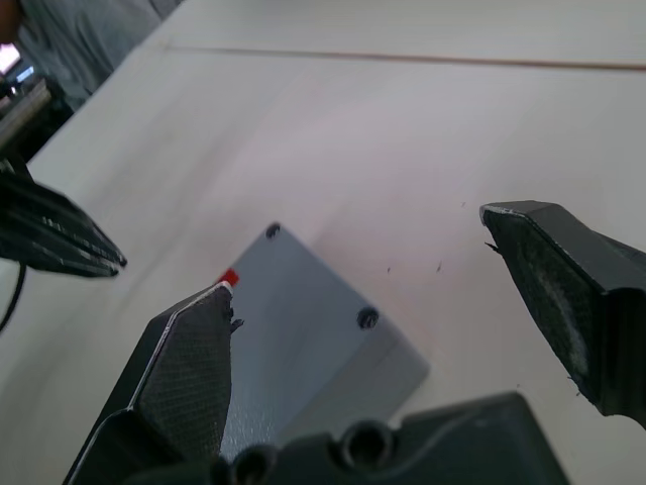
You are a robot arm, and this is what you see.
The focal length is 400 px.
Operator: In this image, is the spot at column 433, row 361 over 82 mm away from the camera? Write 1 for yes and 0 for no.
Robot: 1
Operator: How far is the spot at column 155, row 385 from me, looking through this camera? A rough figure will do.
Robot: 67 mm
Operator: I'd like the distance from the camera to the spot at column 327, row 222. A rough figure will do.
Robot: 208 mm
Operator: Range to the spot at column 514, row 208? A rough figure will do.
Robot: 88 mm
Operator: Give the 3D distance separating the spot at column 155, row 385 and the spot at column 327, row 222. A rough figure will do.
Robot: 147 mm
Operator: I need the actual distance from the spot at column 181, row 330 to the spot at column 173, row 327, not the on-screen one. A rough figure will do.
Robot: 2 mm
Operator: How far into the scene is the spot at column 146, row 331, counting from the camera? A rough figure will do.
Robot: 79 mm
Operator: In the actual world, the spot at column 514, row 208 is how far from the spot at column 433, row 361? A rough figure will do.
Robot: 78 mm
